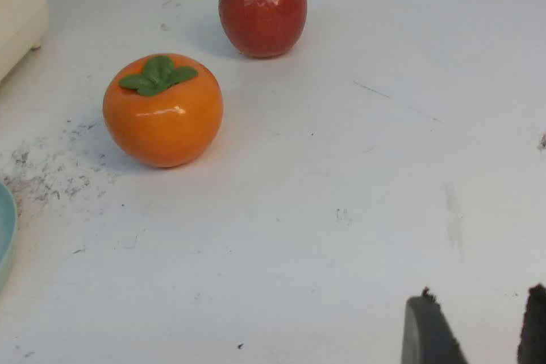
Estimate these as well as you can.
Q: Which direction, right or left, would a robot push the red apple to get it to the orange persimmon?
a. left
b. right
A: a.
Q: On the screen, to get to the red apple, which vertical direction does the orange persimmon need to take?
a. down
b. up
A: b.
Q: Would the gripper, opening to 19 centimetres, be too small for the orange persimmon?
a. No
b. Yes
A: a.
